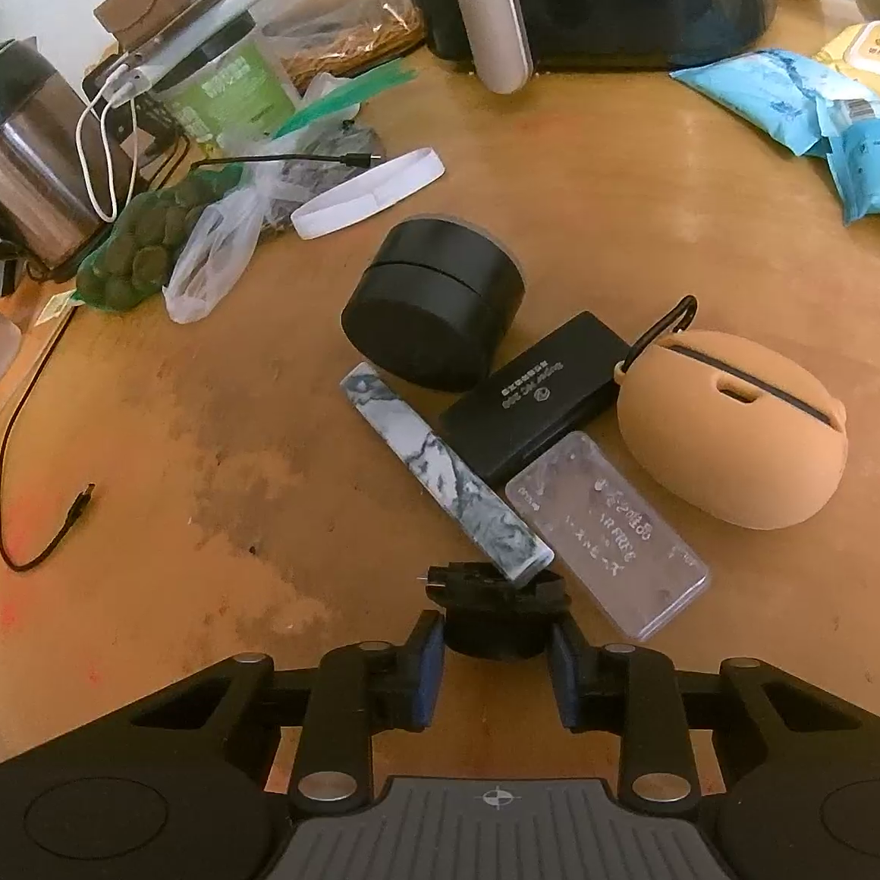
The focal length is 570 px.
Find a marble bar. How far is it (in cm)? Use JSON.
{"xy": [444, 477], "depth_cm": 19.2}
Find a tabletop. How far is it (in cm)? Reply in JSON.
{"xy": [201, 492], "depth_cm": 24.3}
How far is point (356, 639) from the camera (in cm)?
19.2
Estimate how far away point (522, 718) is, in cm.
16.6
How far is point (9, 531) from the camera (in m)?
0.296
